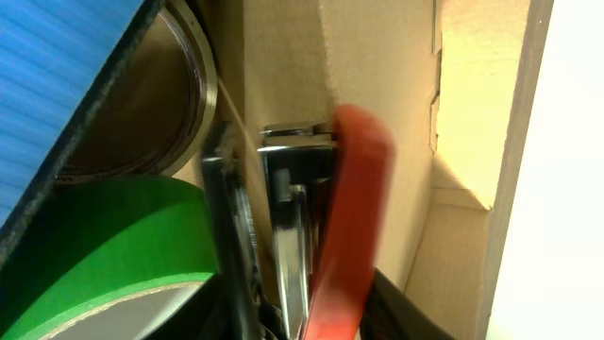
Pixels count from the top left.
Q1. sideways move needed to align with the masking-tape roll at (116, 245)?
A1. left 57 mm

Q2. For the gripper to line up with the masking-tape roll at (116, 245), what vertical move in the end effector's frame is needed?
A2. up 10 mm

Q3. In this picture, how far from the camera is the masking-tape roll at (116, 245)?
A3. 94 mm

